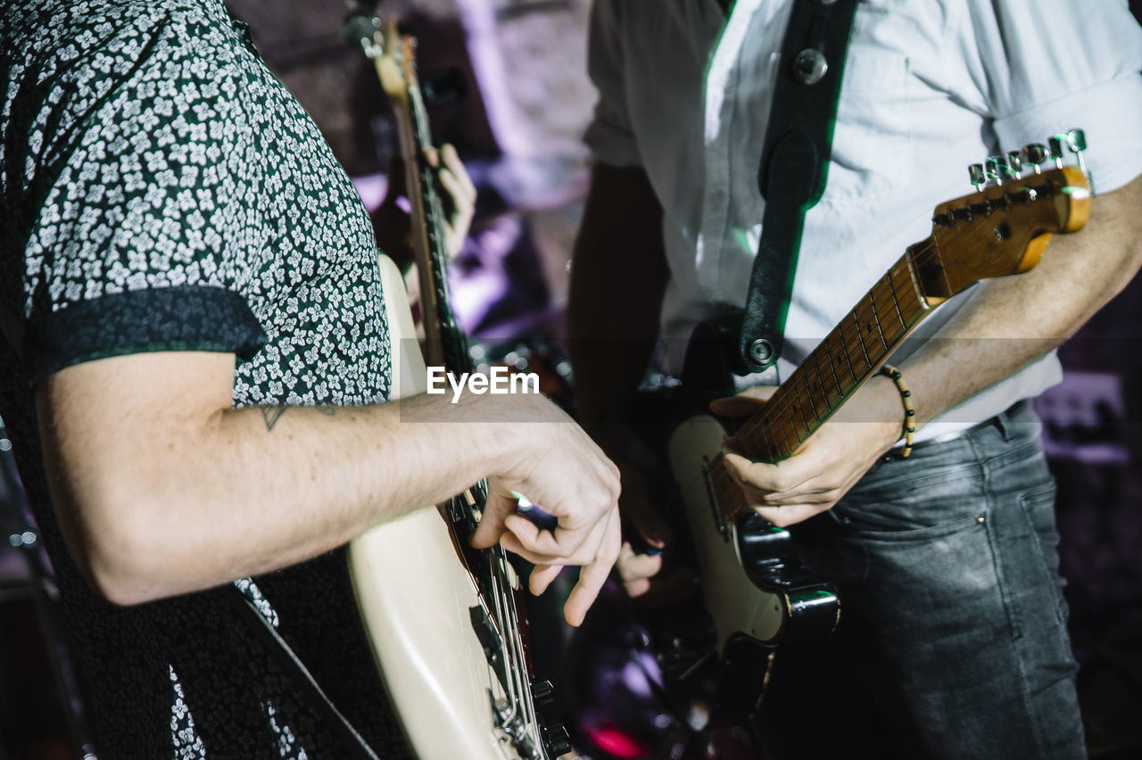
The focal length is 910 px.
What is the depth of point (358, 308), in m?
0.683
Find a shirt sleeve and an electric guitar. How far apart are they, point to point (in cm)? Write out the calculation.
Shirt sleeve: at (142, 203), depth ≈ 51.0 cm
Electric guitar: at (837, 372), depth ≈ 79.9 cm
Offset across the image ≈ 48.1 cm
Depth offset = 79.9 - 51.0 = 28.9 cm
Distance = √(offset across the image² + depth offset²) = √(48.1² + 28.9²) = 56.1 cm
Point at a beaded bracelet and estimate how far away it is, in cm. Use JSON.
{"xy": [906, 404], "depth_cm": 82.5}
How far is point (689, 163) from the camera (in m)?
1.058
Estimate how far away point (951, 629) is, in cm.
92.4
